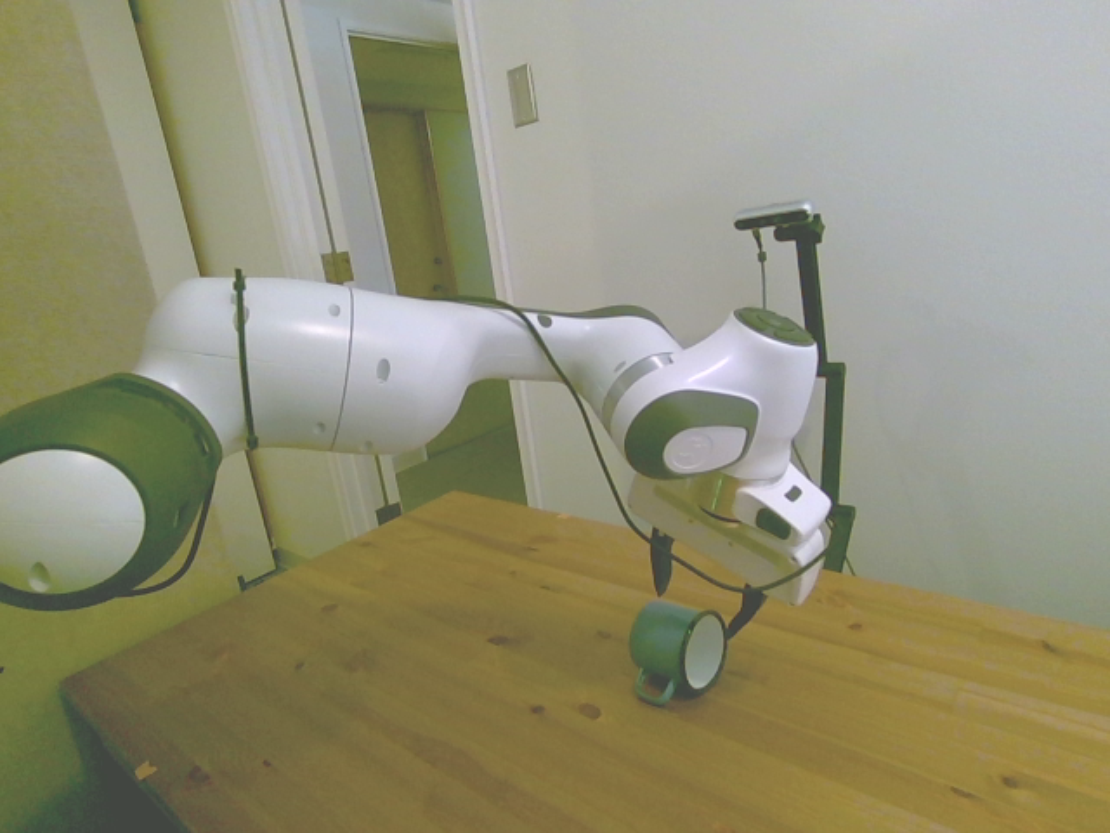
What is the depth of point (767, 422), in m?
0.55
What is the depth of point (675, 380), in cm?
51.5
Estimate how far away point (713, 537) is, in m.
0.65
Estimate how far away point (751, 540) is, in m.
0.63
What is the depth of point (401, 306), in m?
0.43
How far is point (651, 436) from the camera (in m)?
0.51
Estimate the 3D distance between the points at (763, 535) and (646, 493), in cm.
13.4
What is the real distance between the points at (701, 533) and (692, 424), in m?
0.20
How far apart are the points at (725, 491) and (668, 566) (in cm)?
16.6
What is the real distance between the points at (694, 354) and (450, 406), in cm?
20.2
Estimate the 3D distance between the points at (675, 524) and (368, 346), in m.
0.39
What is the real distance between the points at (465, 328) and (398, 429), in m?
0.09
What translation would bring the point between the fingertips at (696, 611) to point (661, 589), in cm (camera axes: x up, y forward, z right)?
2.2, 0.9, -3.6
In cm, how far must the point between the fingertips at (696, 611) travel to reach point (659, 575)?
5.5
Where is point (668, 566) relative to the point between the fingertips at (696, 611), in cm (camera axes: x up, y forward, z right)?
5.0, -0.8, -3.1
